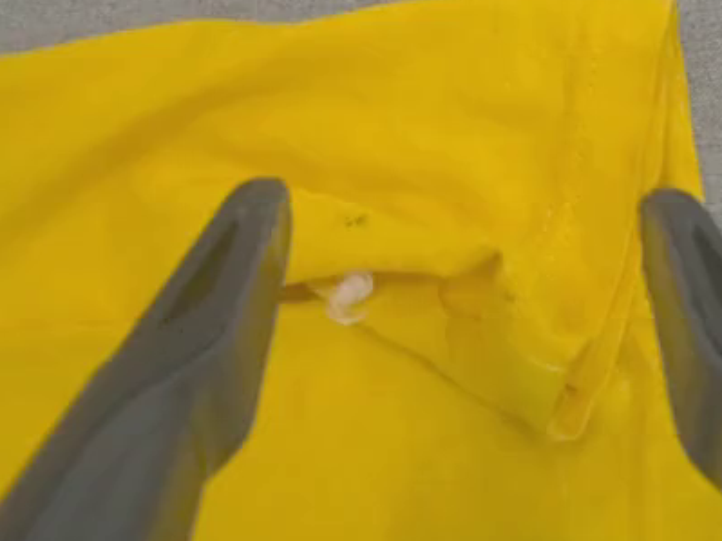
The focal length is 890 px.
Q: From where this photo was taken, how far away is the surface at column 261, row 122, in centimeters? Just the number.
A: 18.8
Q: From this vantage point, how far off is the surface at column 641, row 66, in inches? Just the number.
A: 6.4
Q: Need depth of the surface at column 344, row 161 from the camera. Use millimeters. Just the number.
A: 182
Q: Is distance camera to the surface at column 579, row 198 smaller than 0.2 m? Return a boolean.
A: true
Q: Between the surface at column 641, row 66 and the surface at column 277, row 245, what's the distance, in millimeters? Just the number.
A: 95
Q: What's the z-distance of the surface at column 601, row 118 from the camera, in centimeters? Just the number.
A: 16.5
